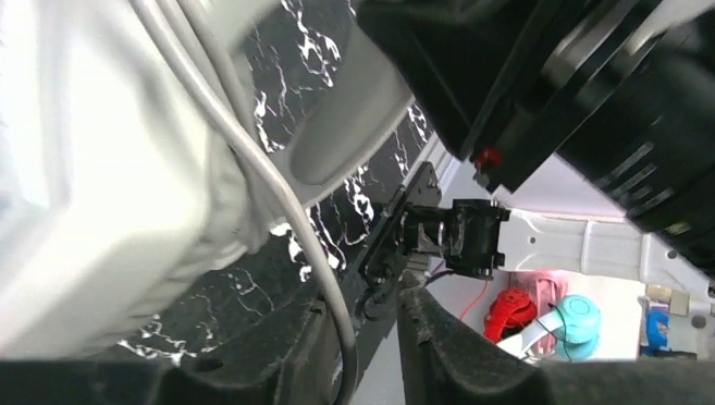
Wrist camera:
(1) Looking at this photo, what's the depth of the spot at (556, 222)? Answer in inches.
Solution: 17.9
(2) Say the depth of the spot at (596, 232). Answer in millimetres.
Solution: 434
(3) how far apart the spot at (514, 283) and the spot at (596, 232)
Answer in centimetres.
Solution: 52.5
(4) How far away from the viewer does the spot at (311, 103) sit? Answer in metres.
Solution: 0.448
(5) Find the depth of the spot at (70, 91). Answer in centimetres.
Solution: 9.2
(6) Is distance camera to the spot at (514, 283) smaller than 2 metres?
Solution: yes
